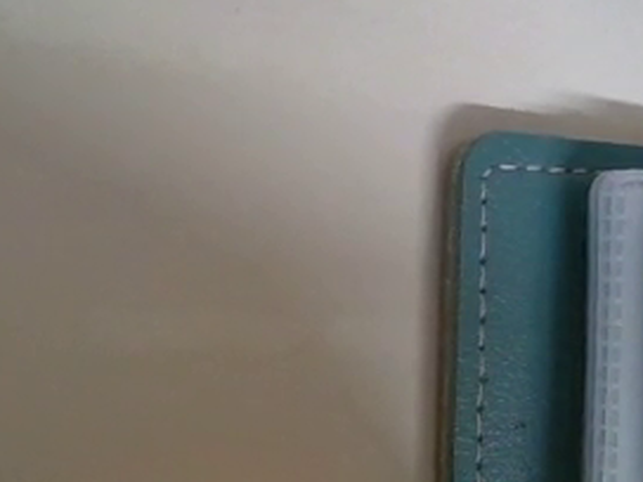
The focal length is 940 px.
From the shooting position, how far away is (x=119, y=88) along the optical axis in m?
0.082

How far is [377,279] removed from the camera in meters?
0.091

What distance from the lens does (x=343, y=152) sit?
0.090 meters

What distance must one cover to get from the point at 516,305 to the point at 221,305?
0.029m

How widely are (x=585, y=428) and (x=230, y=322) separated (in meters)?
0.037

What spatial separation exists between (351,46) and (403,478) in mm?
43

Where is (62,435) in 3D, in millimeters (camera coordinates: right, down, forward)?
(-21, 16, 81)

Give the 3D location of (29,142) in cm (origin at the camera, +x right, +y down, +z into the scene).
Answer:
(-2.3, -0.8, 8.0)

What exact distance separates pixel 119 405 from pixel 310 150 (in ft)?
0.093

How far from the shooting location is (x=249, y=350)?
8.7 cm

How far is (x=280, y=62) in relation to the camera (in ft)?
0.287

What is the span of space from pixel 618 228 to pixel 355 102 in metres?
0.028

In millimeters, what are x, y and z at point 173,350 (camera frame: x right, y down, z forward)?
(-13, 10, 84)

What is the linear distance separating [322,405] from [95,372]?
0.021m

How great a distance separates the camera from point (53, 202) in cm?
8.0

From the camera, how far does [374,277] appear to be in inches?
3.59

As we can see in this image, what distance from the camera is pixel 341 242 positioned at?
0.295 feet

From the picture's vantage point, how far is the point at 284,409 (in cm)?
8.8
